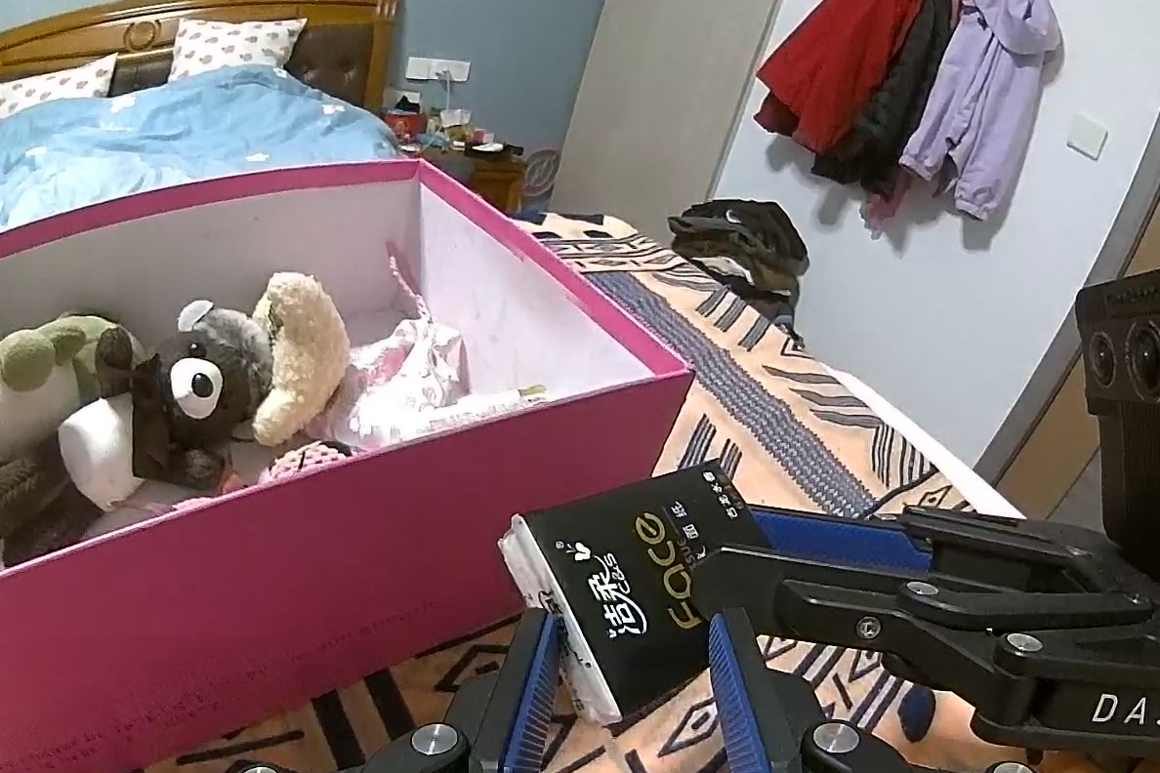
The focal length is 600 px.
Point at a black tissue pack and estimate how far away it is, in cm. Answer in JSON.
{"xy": [634, 587], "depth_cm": 12.4}
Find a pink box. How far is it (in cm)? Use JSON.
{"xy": [263, 616], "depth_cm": 13.5}
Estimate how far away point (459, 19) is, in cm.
161.7
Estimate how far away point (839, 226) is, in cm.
148.6
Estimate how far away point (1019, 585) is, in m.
0.14
